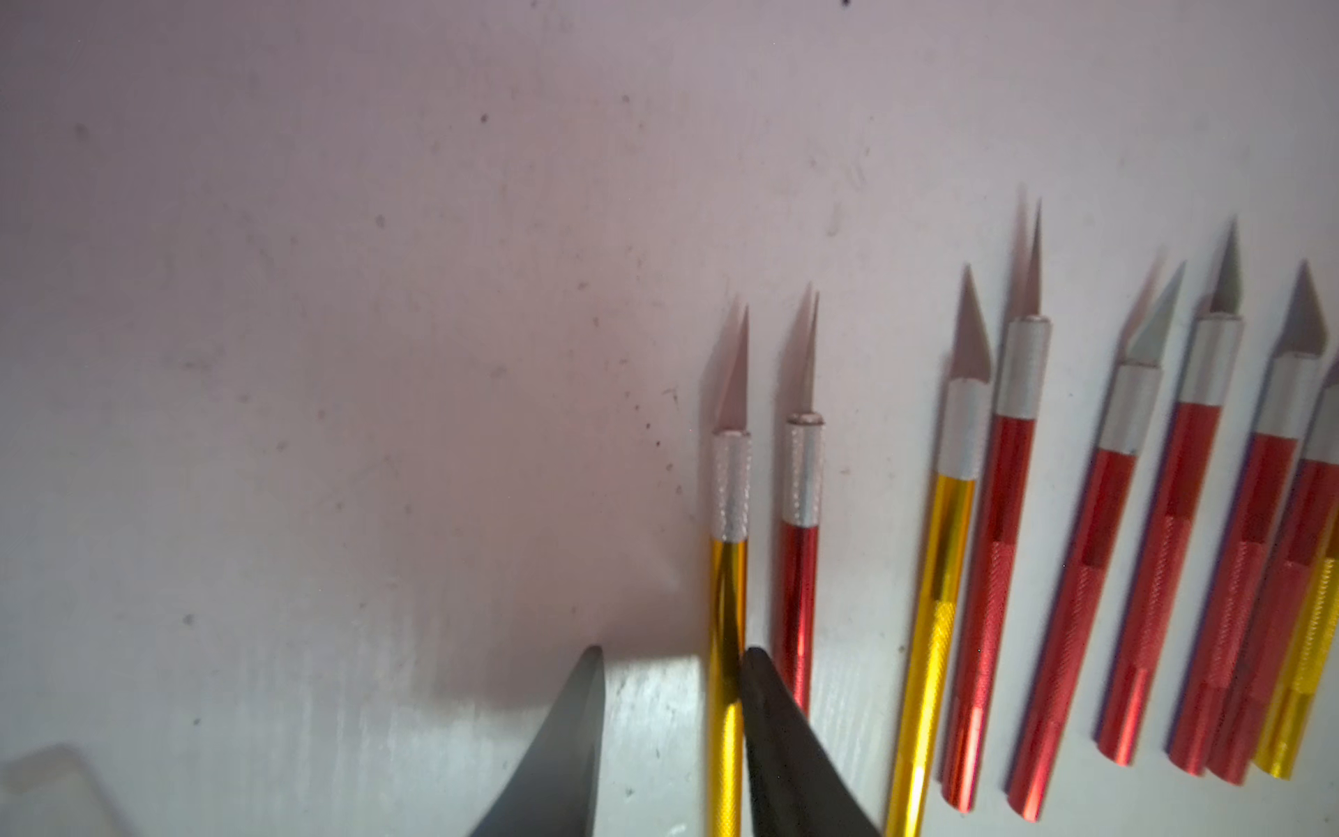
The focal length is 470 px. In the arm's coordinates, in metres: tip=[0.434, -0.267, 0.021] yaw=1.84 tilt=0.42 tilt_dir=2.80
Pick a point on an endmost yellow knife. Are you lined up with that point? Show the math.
Endmost yellow knife: pixel (725, 616)
Where the gripper would land: (666, 660)
Gap right in the picture ≈ 0.012 m
Gap up in the picture ≈ 0.009 m
Picture right, in the arm's axes = (cos(yaw), sin(yaw)) = (cos(1.84), sin(1.84)) = (-0.266, 0.964)
Picture up, in the arm's axes = (-sin(yaw), cos(yaw)) = (-0.964, -0.266)
Move = gap right * picture right + gap up * picture up = 0.012 * (-0.266, 0.964) + 0.009 * (-0.964, -0.266) = (-0.012, 0.009) m
New position = tip + move = (0.434, -0.267) + (-0.012, 0.009) = (0.422, -0.258) m
Length of the move = sqrt((-0.012)^2 + 0.009^2) = 0.015 m
Lined up (within 0.02 m)? 0.015 < 0.02, so yes
